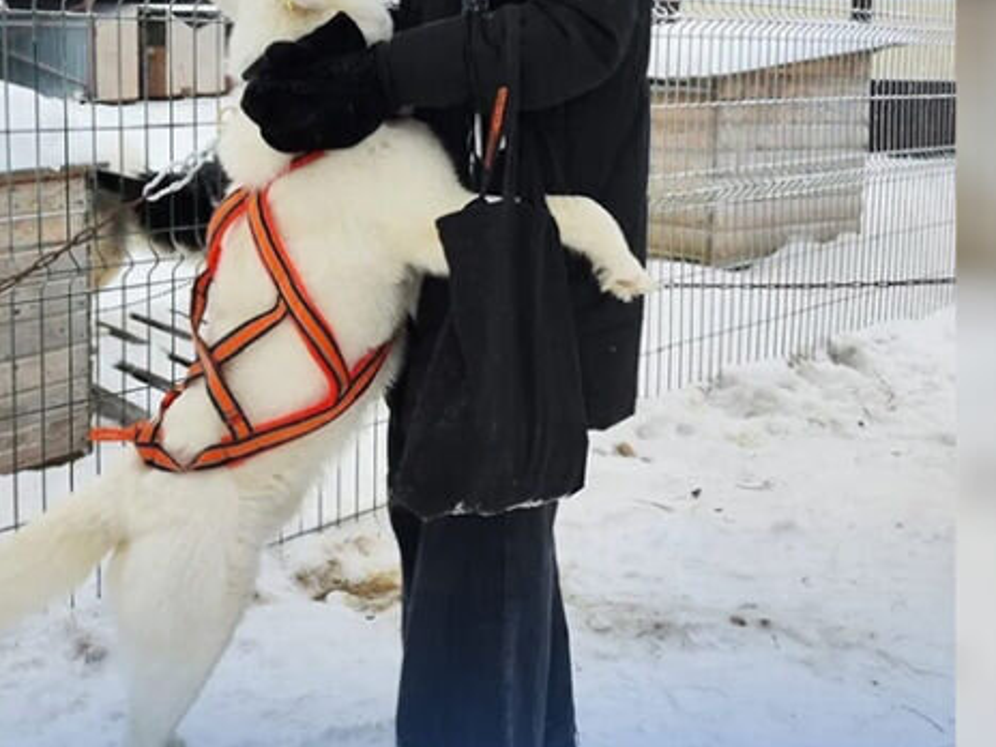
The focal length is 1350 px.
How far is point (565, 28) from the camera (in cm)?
160.7
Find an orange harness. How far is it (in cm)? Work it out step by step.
Position in the image: (245, 338)
Edges: (215, 466), (318, 153)
Size in pixels = sqrt((318 - 215)^2 + (466 - 153)^2) = 330 px
Real size: about 46.6 cm
Depth = focal length * real size / size in pixels = 1350 * 46.6 / 330 = 190.6 cm
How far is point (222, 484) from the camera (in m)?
1.904
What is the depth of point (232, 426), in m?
1.897
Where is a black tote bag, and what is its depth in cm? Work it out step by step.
Position in the image: (496, 350)
Edges: (488, 509), (514, 41)
Size in pixels = sqrt((514 - 488)^2 + (509 - 41)^2) = 469 px
Real size: about 58.0 cm
Depth = focal length * real size / size in pixels = 1350 * 58.0 / 469 = 167.0 cm
